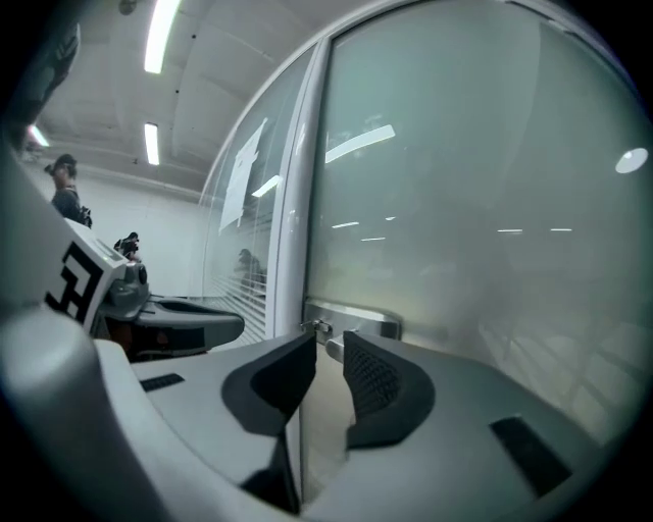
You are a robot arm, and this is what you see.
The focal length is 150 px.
(1) Estimate the distance from the camera to the handle at x=351, y=320.
Solution: approximately 0.213 m
(2) Relative to the camera, is the spot at pixel x=320, y=286 nearer than the spot at pixel x=244, y=217?
Solution: yes
(3) Does the spot at pixel x=397, y=335 fall at a range of less than 0.3 m from the camera?
Solution: yes
